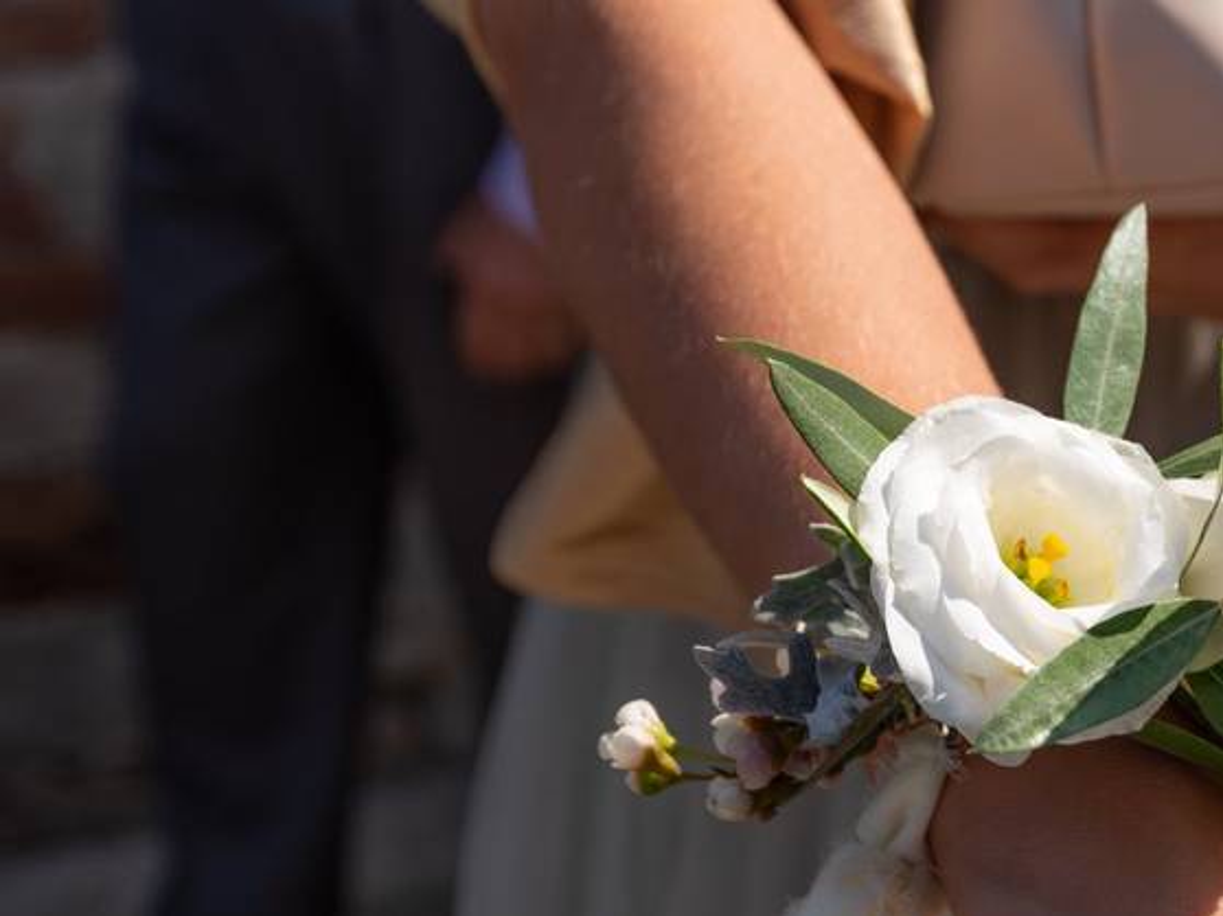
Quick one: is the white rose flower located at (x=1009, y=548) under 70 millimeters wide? yes
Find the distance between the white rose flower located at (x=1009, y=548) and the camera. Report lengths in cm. 63.6 centimeters
